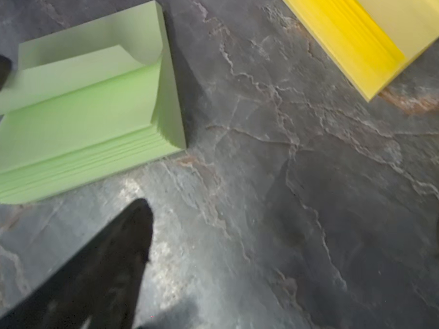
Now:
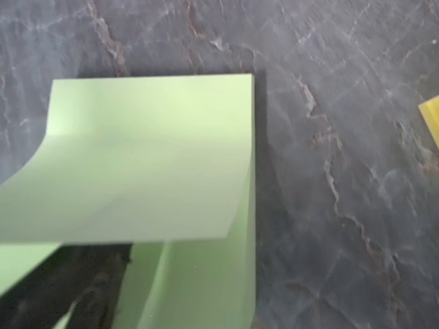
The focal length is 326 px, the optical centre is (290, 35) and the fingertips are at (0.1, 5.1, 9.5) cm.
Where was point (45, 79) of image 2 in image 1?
[14, 53]
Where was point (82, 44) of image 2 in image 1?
[38, 24]
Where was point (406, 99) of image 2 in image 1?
out of view
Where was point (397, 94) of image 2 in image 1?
out of view
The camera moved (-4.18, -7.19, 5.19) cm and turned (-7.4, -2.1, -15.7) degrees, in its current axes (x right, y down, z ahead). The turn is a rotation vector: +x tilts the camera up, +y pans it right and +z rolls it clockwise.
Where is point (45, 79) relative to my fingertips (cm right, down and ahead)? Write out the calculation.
Same point in image 1: (14, 53)
Lens distortion: small
Corrected for the turn = (14, 53) rotated by (7.4, 2.1, 15.7) degrees = (41, -61)
Shift in y = -61 − 79 = -140 px
Pixels from centre = -61 − 35 = -96 px
Depth = (focal length × move down − pixels from centre × move ahead) ÷ shift = (326 × (-7.19) − (-96) × 5.19) ÷ (-140) = (-2343.94 − (-498.24)) ÷ (-140) = -1845.7 ÷ (-140) = 13.2 cm
Right of the camera = (x − centre x) × depth ÷ focal length = (45 − 290) × 13.2 ÷ 326 = -9.9 cm
Down from the camera = (y − centre y) × depth ÷ focal length = (79 − 35) × 13.2 ÷ 326 = 1.8 cm
From the fingertips = (right, down, depth) − fingertips = (-9.9, 1.8, 13.2) − (0.1, 5.1, 9.5) = (-10.0, -3.3, 3.7) cm
If I closed now, would that point be between the fingertips? no
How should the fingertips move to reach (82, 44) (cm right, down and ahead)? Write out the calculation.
Same point in image 1: (38, 24)
Lens distortion: small
Corrected for the turn = (38, 24) rotated by (7.4, 2.1, 15.7) degrees = (68, -84)
Shift in y = -84 − 44 = -128 px
Pixels from centre = -84 − 35 = -119 px
Depth = (focal length × move down − pixels from centre × move ahead) ÷ shift = (326 × (-7.19) − (-119) × 5.19) ÷ (-128) = (-2343.94 − (-617.61)) ÷ (-128) = -1726.33 ÷ (-128) = 13.5 cm
Right of the camera = (x − centre x) × depth ÷ focal length = (82 − 290) × 13.5 ÷ 326 = -8.6 cm
Down from the camera = (y − centre y) × depth ÷ focal length = (44 − 35) × 13.5 ÷ 326 = 0.4 cm
From the fingertips = (right, down, depth) − fingertips = (-8.6, 0.4, 13.5) − (0.1, 5.1, 9.5) = (-8.7, -4.7, 4.0) cm
If I closed now, would that point be between the fingertips? no
